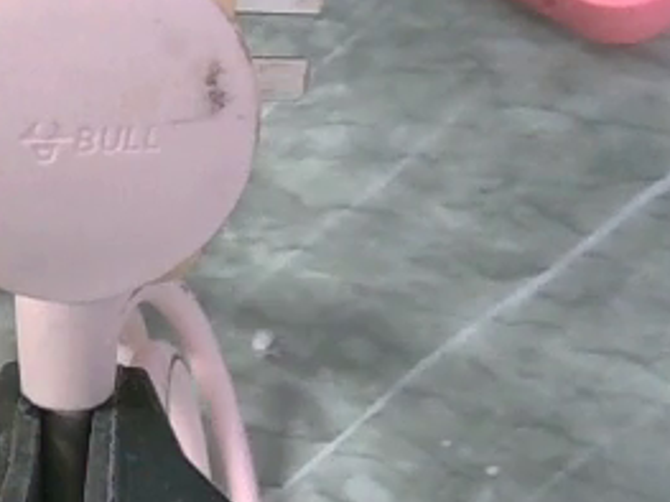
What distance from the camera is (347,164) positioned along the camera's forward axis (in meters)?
0.261

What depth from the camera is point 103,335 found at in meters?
0.110

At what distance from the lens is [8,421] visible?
0.114 meters

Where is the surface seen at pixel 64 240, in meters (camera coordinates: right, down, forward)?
(-0.024, -0.001, 0.097)

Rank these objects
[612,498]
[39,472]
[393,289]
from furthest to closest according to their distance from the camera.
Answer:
1. [393,289]
2. [612,498]
3. [39,472]

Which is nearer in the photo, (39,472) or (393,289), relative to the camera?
(39,472)

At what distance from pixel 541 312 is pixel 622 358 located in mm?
18

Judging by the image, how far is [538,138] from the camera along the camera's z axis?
254 millimetres

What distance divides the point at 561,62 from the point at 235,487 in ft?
0.389

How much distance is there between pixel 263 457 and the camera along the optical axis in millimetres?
241

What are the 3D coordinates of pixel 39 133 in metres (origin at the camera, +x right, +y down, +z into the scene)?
(-0.025, -0.010, 0.092)

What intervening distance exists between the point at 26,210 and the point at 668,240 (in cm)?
17.3

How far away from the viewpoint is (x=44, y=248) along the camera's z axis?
97mm

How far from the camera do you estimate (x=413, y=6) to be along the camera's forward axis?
272mm

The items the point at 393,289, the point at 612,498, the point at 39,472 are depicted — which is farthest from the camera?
the point at 393,289

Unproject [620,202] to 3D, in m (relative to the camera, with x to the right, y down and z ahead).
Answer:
(0.058, -0.010, 0.245)

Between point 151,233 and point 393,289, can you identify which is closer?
point 151,233

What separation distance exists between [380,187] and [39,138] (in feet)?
0.554

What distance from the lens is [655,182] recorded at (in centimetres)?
24.6

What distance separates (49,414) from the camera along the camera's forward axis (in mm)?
116

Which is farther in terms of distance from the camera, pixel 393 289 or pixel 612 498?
pixel 393 289

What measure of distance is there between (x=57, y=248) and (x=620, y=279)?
16.5cm
